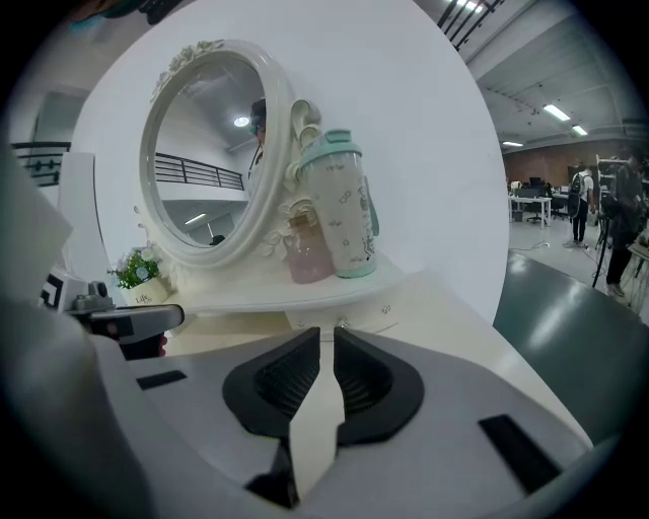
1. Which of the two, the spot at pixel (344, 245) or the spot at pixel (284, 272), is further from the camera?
The spot at pixel (284, 272) is the more distant one.
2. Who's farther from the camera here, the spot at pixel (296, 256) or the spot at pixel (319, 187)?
The spot at pixel (296, 256) sits farther back.
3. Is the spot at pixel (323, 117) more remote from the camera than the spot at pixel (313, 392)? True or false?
True.
